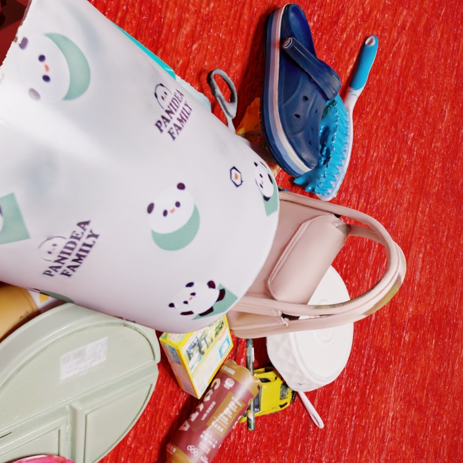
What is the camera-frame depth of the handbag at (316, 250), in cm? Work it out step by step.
Opposite edges: (229, 326), (403, 254)
Real size across the view ≈ 23.0 cm
Apparent size = √((403 − 229)² + (326 − 254)²) = 188 px
Focal length ≈ 590 px
Distance = focal length × real size / apparent size = 590 × 23.0 / 188 = 72.2 cm
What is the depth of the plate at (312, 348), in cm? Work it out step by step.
Opposite edges: (346, 288), (275, 368)
Real size across the view ≈ 16.0 cm
Apparent size = √((346 − 275)² + (368 − 288)²) = 107 px
Distance = focal length × real size / apparent size = 590 × 16.0 / 107 = 88.2 cm
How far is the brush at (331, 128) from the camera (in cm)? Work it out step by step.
Opposite edges: (377, 36), (308, 192)
Real size across the view ≈ 26.3 cm
Apparent size = √((377 − 308)² + (192 − 36)²) = 171 px
Distance = focal length × real size / apparent size = 590 × 26.3 / 171 = 90.7 cm
